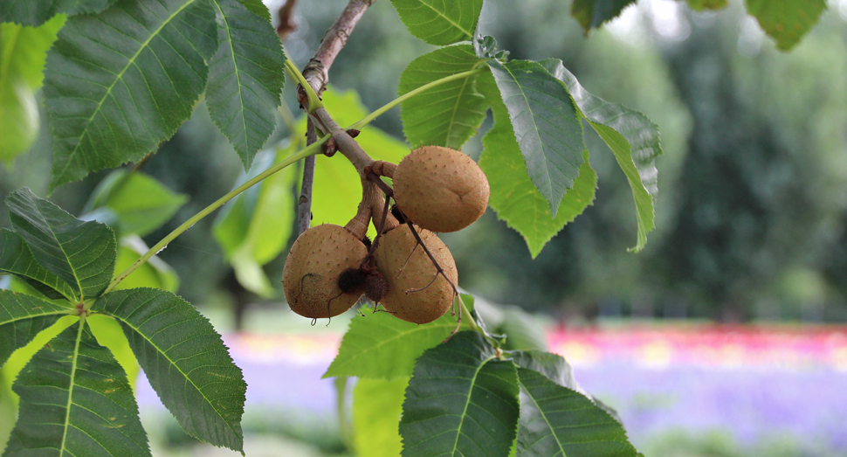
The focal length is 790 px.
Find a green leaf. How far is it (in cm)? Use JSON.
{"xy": [623, 144], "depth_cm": 31.0}
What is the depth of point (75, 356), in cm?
29.4
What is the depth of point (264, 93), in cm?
29.5
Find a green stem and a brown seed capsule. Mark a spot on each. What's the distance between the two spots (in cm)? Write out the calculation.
Green stem: at (215, 206), depth ≈ 30.8 cm
Brown seed capsule: at (415, 275), depth ≈ 29.5 cm
Gap across the image ≈ 8.2 cm
Depth gap = 30.8 − 29.5 = 1.3 cm
Total distance = √(gap across the image² + depth gap²) = √(8.2² + 1.3²) = 8.3 cm
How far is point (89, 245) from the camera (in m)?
0.301
